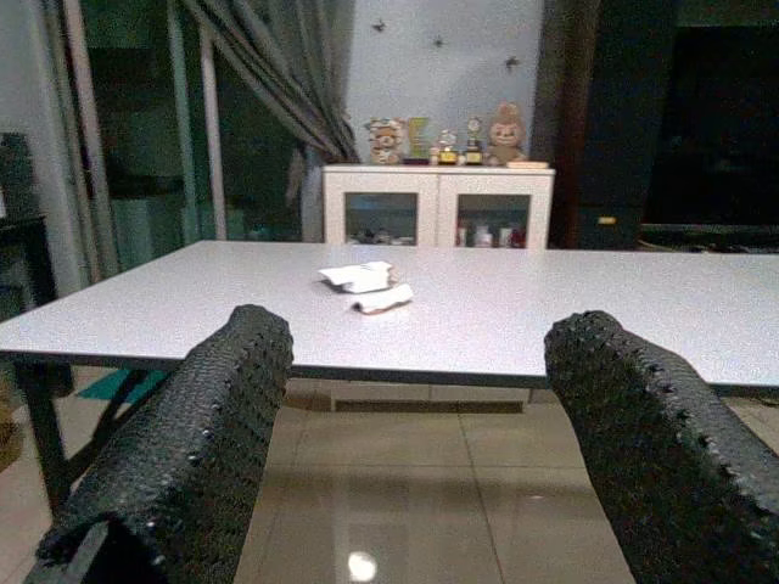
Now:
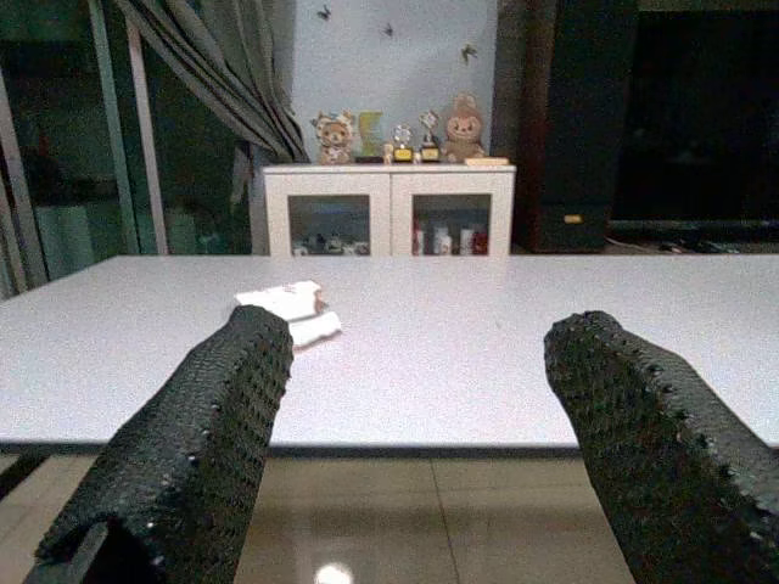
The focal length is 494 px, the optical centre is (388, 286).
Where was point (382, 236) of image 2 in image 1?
[428, 232]
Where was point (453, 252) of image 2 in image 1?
[493, 247]
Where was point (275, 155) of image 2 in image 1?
[330, 155]
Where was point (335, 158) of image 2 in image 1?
[385, 159]
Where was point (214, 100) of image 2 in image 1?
[277, 104]
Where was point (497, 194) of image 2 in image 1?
[536, 195]
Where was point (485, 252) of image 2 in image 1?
[523, 248]
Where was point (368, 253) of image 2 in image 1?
[414, 246]
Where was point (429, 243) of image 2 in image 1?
[470, 240]
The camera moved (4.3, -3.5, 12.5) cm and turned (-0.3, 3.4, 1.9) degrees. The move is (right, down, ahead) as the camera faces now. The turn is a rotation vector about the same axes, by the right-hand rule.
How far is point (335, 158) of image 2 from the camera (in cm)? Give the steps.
Same point in image 1: (385, 159)
Lens distortion: small
With the camera's turn undone = (385, 159) rotated by (0.3, -3.4, -1.9) degrees = (351, 157)
Parallax in x = 351 - 335 = 16 px
Pixels from centre = 351 - 388 = -37 px
Depth = (focal length * move right - pixels from centre * move ahead) / parallax = (494 * 4.3 - (-37) * 12.5) / 16 = (2124.2 - (-462.5)) / 16 = 2586.7 / 16 = 161.7 cm
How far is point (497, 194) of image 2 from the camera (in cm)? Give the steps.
Same point in image 1: (536, 195)
Lens distortion: small
With the camera's turn undone = (536, 195) rotated by (0.3, -3.4, -1.9) degrees = (502, 189)
Parallax in x = 502 - 497 = 5 px, too small to triangulate
Estimated depth ~ 139.4 cm
